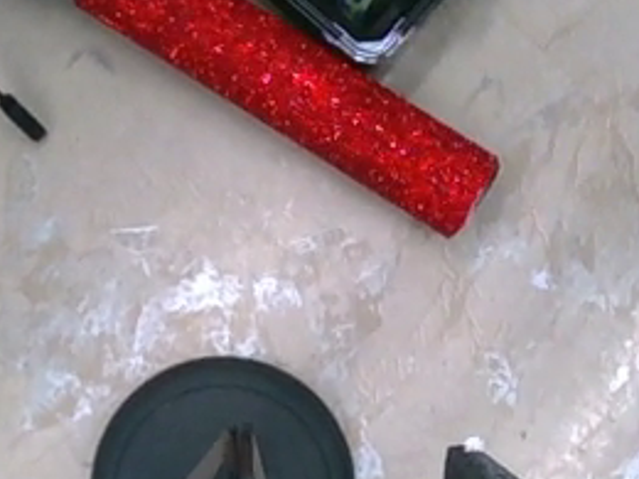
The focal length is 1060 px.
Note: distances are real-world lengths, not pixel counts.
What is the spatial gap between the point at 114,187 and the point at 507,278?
6.77 inches

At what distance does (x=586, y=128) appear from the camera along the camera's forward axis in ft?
1.524

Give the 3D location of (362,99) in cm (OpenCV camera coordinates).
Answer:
(1.6, -5.5, 42.4)

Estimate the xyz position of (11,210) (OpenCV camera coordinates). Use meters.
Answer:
(-0.131, -0.012, 0.444)

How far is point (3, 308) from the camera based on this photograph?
44.0 centimetres

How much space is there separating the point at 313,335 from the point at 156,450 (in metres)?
0.082

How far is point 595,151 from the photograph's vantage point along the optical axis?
0.464 meters

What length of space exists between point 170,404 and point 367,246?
0.106 m

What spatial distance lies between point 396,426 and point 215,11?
18.6 centimetres

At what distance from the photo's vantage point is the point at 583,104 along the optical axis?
465 mm

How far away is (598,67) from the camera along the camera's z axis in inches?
18.39

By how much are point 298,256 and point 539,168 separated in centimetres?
11.1

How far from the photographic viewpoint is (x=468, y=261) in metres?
0.455

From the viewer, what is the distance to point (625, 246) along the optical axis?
461 millimetres

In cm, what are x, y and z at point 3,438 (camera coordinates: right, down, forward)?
(-13.3, 8.4, 43.5)

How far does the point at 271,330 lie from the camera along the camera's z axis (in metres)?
0.447

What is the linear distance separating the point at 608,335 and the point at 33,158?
0.843 ft

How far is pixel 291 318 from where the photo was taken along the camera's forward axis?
1.469 feet
